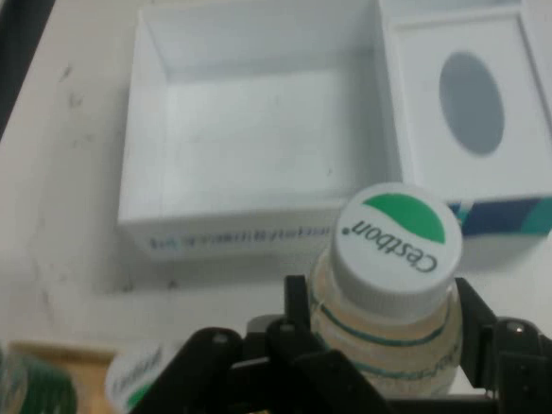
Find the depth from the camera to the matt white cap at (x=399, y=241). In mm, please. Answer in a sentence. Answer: The range from the camera to the matt white cap at (x=399, y=241) is 143 millimeters.
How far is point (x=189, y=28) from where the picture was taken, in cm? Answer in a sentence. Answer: In this image, the depth of point (x=189, y=28) is roughly 48.9 centimeters.
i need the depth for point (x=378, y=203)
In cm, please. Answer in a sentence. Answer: Point (x=378, y=203) is at a depth of 15.2 centimeters.
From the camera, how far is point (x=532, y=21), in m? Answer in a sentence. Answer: The depth of point (x=532, y=21) is 0.500 meters.
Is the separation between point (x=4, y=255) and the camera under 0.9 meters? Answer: yes
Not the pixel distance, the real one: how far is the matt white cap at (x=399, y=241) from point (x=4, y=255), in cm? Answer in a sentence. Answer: Measured in 3D, the distance from the matt white cap at (x=399, y=241) to point (x=4, y=255) is 41.4 centimeters.
